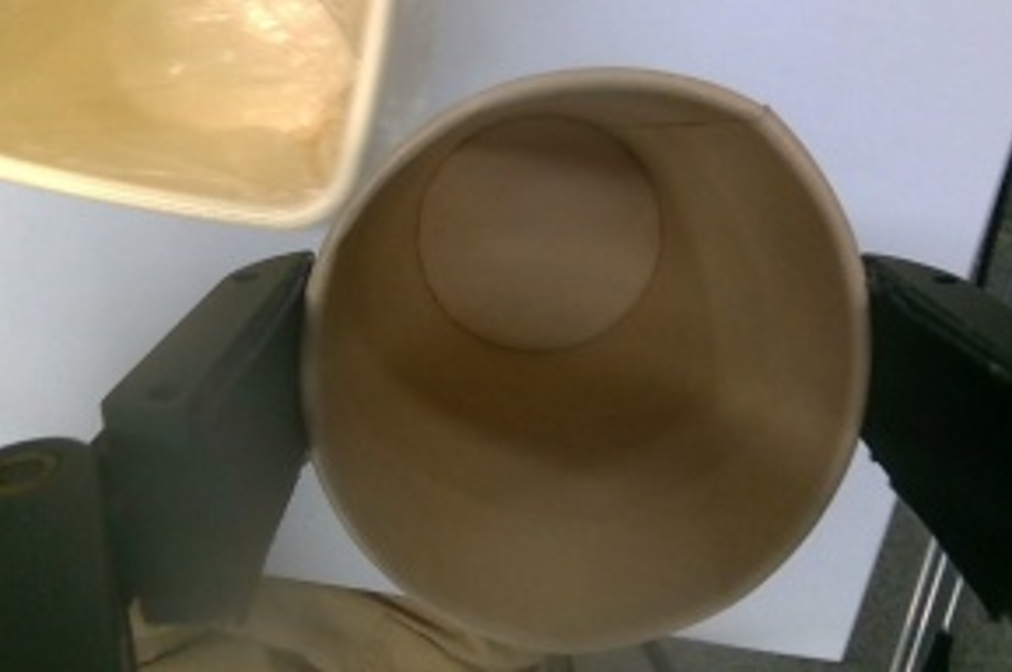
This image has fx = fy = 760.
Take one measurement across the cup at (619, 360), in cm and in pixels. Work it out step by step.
Actual span ≈ 6.2 cm
Opposite edges: (306, 360), (866, 360)
Apparent span = 866 − 306 = 560 px
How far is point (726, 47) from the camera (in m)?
0.396
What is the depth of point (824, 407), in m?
0.088
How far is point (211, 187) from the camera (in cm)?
27.5
